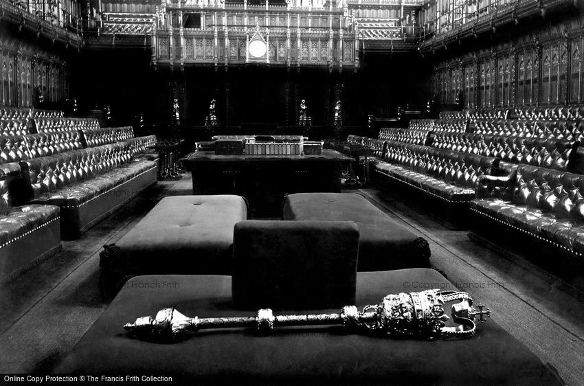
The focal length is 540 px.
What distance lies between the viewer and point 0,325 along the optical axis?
11.1 feet

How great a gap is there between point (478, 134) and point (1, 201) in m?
6.38

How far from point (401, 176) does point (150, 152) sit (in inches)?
246

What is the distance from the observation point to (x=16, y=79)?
1248 cm

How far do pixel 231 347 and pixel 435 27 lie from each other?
1598 centimetres

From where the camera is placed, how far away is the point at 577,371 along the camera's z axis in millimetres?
2734

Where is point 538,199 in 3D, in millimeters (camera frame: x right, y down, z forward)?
(2434, 64, 5277)

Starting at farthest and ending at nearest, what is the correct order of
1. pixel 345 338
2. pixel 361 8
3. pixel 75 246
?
pixel 361 8 > pixel 75 246 > pixel 345 338

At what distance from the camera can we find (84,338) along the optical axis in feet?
6.35

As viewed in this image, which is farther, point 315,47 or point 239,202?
point 315,47

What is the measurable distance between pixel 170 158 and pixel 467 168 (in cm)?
759

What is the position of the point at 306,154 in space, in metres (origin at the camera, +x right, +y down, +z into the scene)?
(0.20, -0.53, 7.47)

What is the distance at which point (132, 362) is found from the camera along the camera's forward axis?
5.76 feet

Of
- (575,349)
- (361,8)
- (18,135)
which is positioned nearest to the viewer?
(575,349)

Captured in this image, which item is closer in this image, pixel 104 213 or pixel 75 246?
pixel 75 246

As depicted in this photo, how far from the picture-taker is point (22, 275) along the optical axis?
448 cm

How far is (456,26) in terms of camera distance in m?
14.0

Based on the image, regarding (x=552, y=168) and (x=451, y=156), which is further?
(x=451, y=156)

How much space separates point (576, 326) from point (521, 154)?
3.65m

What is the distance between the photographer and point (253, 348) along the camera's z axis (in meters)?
1.83

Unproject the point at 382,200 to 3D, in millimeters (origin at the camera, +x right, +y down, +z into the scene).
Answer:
(1475, 118, 8742)

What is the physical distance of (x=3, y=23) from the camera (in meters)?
11.1

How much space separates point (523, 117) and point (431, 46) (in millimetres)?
6021
